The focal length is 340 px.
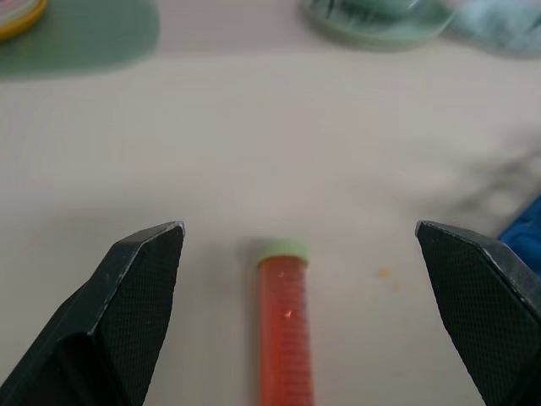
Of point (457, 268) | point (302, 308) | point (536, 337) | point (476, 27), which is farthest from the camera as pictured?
point (476, 27)

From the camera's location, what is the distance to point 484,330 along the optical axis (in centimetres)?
7.0

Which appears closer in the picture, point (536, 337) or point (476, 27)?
point (536, 337)

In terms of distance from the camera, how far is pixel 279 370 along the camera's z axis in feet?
0.532

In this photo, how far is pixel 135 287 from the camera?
6.9 cm

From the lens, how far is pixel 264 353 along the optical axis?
171 mm

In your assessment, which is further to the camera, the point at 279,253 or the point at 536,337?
the point at 279,253

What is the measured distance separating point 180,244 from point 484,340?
78 millimetres

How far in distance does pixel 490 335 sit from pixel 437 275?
2.3 centimetres

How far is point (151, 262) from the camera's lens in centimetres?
7.7

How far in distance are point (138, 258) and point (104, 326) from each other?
0.64 inches

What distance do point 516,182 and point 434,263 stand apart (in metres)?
0.250

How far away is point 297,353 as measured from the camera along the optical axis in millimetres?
165

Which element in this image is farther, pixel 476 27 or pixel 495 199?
pixel 476 27

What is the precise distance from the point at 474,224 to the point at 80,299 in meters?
0.265

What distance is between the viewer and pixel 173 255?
0.092m

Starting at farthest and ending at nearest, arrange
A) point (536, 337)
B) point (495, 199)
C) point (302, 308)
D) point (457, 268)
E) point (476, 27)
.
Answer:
point (476, 27), point (495, 199), point (302, 308), point (457, 268), point (536, 337)

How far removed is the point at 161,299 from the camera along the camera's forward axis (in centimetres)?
8.2

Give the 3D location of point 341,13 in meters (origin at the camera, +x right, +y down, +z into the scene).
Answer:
(0.091, -0.240, 0.418)

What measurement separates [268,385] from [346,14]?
0.426m

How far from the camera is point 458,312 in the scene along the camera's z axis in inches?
3.13

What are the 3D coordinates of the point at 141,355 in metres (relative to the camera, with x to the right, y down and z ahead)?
(-0.027, 0.032, 0.070)

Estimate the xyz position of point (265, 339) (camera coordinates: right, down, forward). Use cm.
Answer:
(-0.1, 7.0, 17.4)
